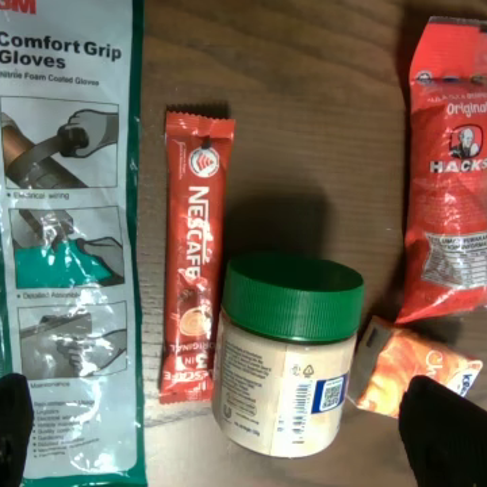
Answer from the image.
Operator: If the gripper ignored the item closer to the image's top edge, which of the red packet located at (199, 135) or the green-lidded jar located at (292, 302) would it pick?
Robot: the green-lidded jar
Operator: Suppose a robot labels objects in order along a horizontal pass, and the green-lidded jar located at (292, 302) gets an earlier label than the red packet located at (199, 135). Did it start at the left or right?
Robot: right
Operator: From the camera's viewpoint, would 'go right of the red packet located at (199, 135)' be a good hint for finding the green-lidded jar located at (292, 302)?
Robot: yes
